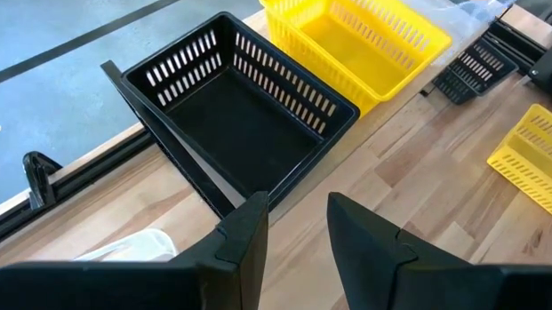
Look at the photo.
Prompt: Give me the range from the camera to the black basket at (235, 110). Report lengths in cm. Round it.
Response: roughly 28 cm

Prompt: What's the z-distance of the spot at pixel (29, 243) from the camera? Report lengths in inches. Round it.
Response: roughly 14 in

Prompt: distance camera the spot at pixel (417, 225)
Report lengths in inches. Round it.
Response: roughly 16 in

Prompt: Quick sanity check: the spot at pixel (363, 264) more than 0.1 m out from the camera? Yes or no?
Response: no

